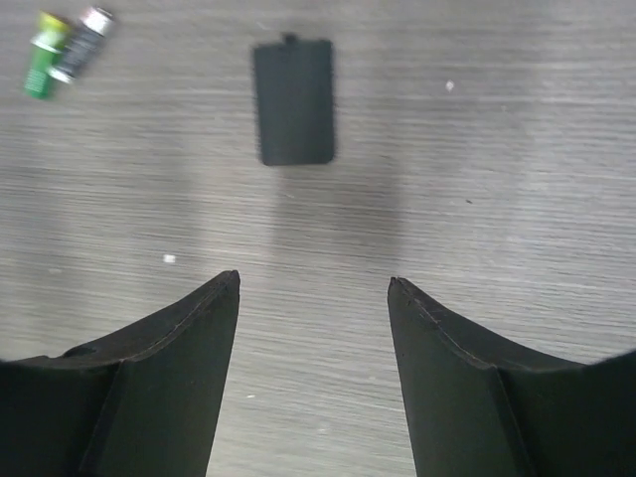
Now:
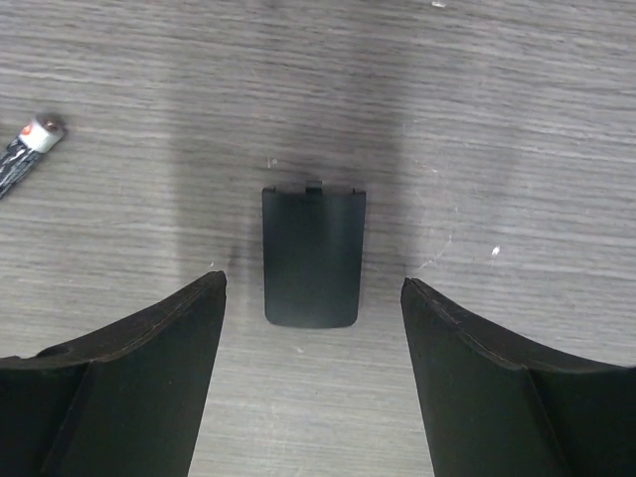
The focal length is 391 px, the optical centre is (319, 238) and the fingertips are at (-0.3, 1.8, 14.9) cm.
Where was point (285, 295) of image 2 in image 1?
[276, 143]
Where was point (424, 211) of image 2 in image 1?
[384, 54]
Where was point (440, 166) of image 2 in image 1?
[392, 13]
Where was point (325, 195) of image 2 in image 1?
[299, 45]
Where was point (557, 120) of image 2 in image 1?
out of view
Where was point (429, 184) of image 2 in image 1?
[385, 29]
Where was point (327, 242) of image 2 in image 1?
[303, 87]
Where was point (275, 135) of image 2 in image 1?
[261, 2]
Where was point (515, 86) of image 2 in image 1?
out of view
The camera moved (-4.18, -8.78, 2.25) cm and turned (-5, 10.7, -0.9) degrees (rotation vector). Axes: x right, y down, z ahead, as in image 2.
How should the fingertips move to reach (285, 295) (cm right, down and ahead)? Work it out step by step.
Same point in image 1: (276, 143)
Lens distortion: small
Corrected for the turn = (276, 143) rotated by (5, -10.7, 0.9) degrees = (199, 100)
Shift in y = 100 − 295 = -195 px
Pixels from centre = 100 − 238 = -138 px
Depth = (focal length × move down − pixels from centre × move ahead) / shift = (391 × (-8.78) − (-138) × 2.25) / (-195) = (-3432.98 − (-310.5)) / (-195) = -3122.48 / (-195) = 16.0 cm
Right of the camera = (x − centre x) × depth / focal length = (285 − 319) × 16.0 / 391 = -1.4 cm
Down from the camera = (y − centre y) × depth / focal length = (295 − 238) × 16.0 / 391 = 2.3 cm
From the fingertips = (right, down, depth) − fingertips = (-1.4, 2.3, 16.0) − (-0.3, 1.8, 14.9) = (-1.1, 0.5, 1.1) cm
Would the fingertips close on that exact spot? maybe
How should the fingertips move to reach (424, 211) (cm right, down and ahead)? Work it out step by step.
Same point in image 1: (384, 54)
Lens distortion: small
Corrected for the turn = (384, 54) rotated by (5, -10.7, 0.9) degrees = (315, 14)
Shift in y = 14 − 211 = -197 px
Pixels from centre = 14 − 238 = -224 px
Depth = (focal length × move down − pixels from centre × move ahead) / shift = (391 × (-8.78) − (-224) × 2.25) / (-197) = (-3432.98 − (-504)) / (-197) = -2928.98 / (-197) = 14.9 cm
Right of the camera = (x − centre x) × depth / focal length = (424 − 319) × 14.9 / 391 = 4.0 cm
Down from the camera = (y − centre y) × depth / focal length = (211 − 238) × 14.9 / 391 = -1.0 cm
From the fingertips = (right, down, depth) − fingertips = (4.0, -1.0, 14.9) − (-0.3, 1.8, 14.9) = (4.3, -2.8, 0.0) cm
Would the fingertips close on that exact spot? no
